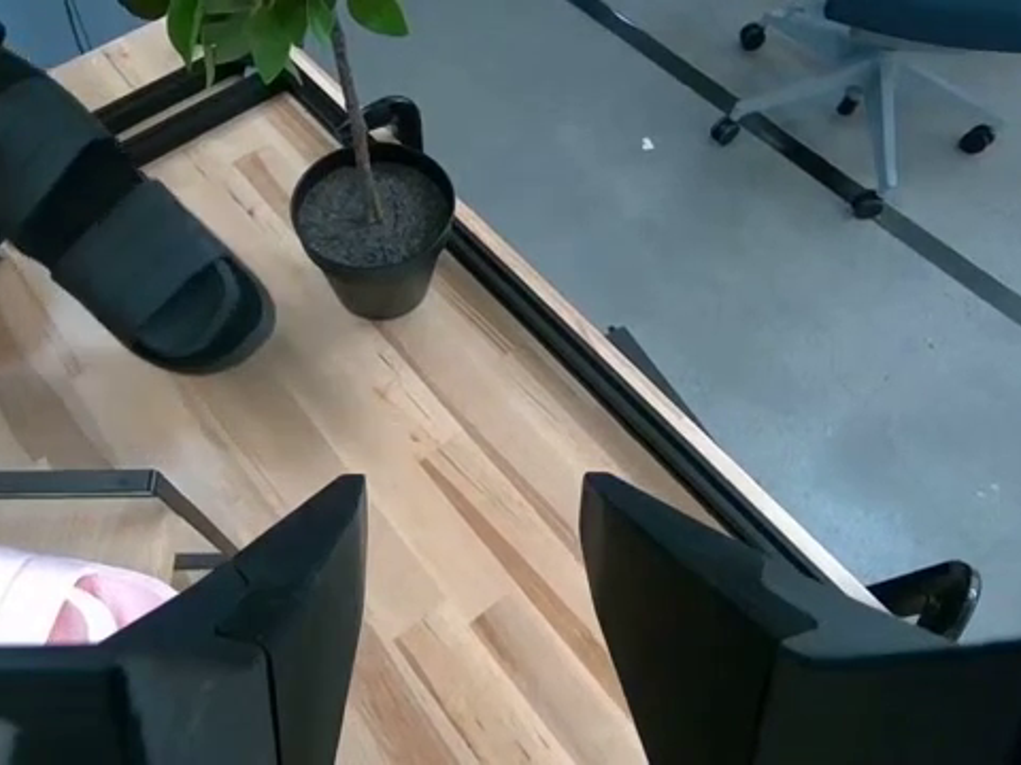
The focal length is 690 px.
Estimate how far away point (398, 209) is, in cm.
52.1
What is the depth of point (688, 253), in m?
1.698
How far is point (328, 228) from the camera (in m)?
0.514
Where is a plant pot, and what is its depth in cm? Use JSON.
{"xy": [377, 285], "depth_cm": 51.5}
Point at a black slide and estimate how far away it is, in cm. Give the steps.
Position in the image: (94, 219)
Edge pixels: (46, 265), (138, 171)
Size in pixels = sqrt((138 - 46)**2 + (265 - 171)**2) = 132 px
Real size ~ 8.0 cm
Distance from the camera = focal length * real size / size in pixels = 690 * 8.0 / 132 = 41.8 cm
